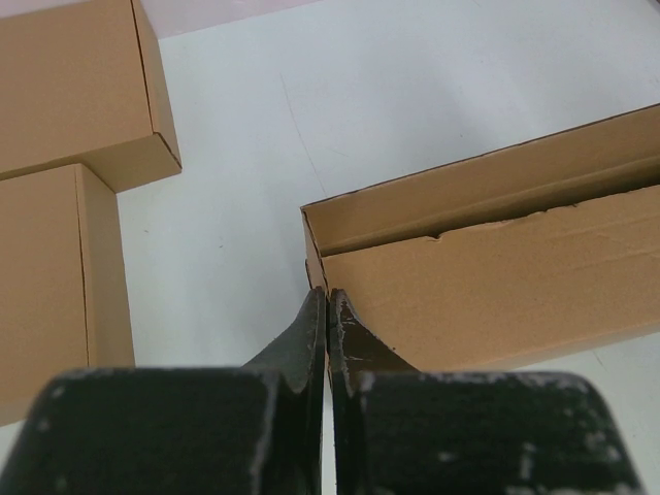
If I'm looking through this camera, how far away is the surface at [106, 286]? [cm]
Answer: 32.5 centimetres
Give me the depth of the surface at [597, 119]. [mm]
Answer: 424 millimetres
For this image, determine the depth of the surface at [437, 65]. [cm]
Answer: 45.0 centimetres
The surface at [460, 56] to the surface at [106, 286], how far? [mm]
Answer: 433 millimetres
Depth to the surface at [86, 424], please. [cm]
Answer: 3.2 centimetres
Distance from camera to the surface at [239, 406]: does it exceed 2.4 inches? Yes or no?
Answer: No
